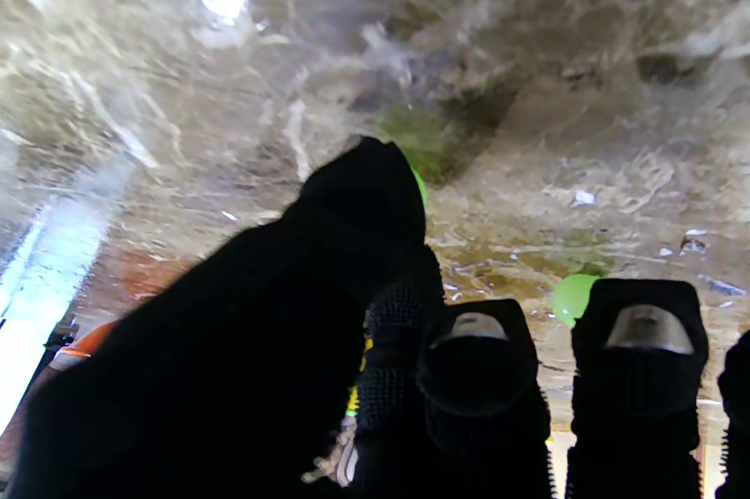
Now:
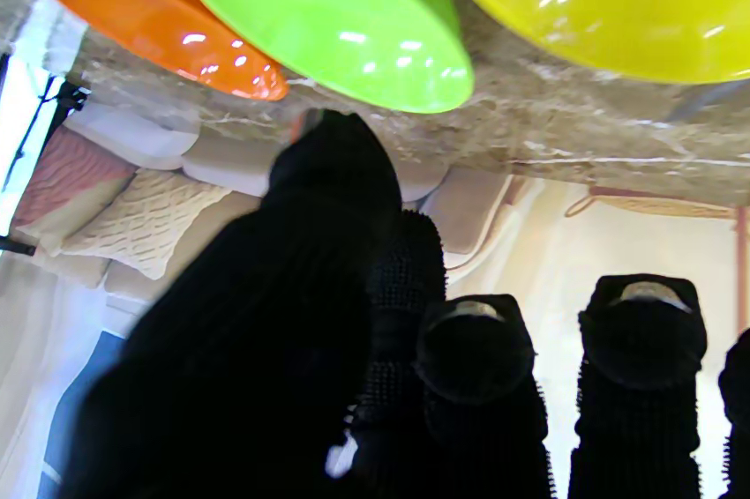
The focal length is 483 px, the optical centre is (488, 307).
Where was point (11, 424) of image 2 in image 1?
out of view
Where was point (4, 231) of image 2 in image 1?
out of view
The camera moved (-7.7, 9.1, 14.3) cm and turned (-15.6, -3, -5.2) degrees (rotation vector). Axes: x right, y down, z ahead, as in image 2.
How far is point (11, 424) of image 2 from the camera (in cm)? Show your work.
Same point in image 1: out of view, so can't triangulate
Depth by eye ≈ 74.4 cm
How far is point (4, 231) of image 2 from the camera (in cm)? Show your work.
Same point in image 1: out of view, so can't triangulate
Depth by eye ≈ 75.9 cm
